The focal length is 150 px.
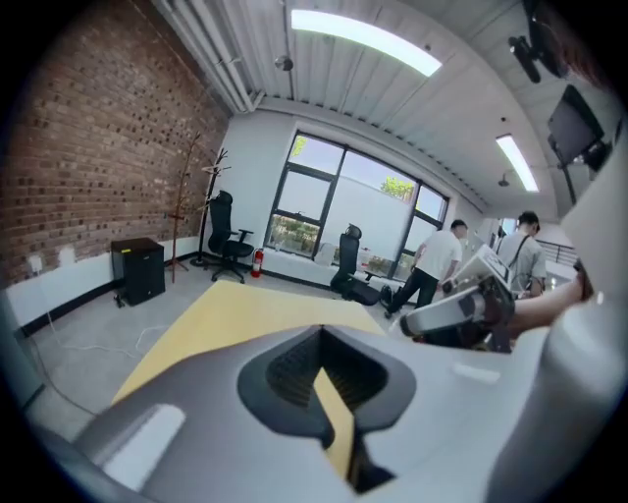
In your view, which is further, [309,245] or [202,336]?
[309,245]

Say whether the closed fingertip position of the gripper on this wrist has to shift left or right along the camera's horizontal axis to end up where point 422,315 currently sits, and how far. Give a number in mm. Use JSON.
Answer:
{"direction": "right", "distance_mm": 89}

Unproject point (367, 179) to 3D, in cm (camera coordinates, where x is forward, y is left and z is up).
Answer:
(242.9, -89.4, 128.7)

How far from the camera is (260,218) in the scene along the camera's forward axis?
7.159 ft

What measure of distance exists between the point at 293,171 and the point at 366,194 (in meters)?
1.328

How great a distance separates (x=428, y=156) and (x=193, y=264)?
424.1 cm

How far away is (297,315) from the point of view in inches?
17.72

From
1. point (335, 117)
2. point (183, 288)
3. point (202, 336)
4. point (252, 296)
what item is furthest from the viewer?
point (335, 117)

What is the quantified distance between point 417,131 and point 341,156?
50.75 inches

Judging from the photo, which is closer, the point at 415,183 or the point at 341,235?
the point at 341,235

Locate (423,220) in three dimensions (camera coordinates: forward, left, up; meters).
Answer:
(2.588, -2.136, 0.614)

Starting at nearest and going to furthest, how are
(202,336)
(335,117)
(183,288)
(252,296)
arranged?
(202,336) → (252,296) → (183,288) → (335,117)

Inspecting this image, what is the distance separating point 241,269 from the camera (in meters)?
2.193

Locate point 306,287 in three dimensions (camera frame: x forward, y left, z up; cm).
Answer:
(236.6, 17.9, -59.6)

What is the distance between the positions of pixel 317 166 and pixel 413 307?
320.0 centimetres

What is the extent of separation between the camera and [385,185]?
246.0cm

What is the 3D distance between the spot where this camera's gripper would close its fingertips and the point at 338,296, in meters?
2.382

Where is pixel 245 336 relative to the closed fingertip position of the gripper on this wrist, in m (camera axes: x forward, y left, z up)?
(0.188, 0.176, -0.148)

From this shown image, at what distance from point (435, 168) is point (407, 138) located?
2.559 feet

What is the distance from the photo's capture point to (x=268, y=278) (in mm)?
2252

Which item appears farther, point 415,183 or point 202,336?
point 415,183

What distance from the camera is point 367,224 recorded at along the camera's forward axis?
8.413 feet

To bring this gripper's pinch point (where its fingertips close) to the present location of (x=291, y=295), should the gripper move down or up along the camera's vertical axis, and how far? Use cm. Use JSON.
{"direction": "down", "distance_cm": 12.6}

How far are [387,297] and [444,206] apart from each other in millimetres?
2329

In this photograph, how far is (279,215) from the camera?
97.05 inches

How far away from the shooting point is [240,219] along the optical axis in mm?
2153

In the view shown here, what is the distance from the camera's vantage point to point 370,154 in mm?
2294
